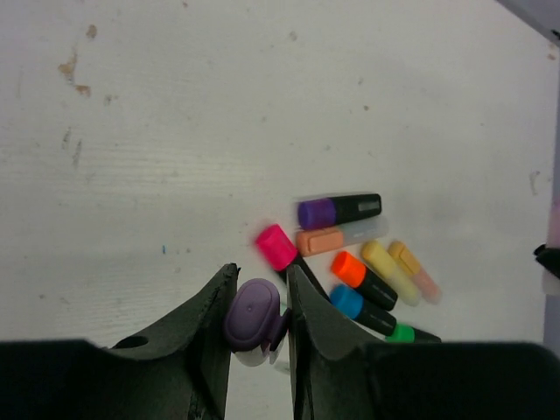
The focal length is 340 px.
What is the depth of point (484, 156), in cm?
50.4
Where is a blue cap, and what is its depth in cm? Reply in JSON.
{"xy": [346, 299], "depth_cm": 33.5}
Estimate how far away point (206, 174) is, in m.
0.265
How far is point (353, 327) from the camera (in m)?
0.083
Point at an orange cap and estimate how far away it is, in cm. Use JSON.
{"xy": [346, 267], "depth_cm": 33.3}
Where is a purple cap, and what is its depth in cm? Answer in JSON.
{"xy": [316, 213], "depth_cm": 30.7}
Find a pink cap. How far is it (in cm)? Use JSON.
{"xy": [276, 248], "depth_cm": 28.5}
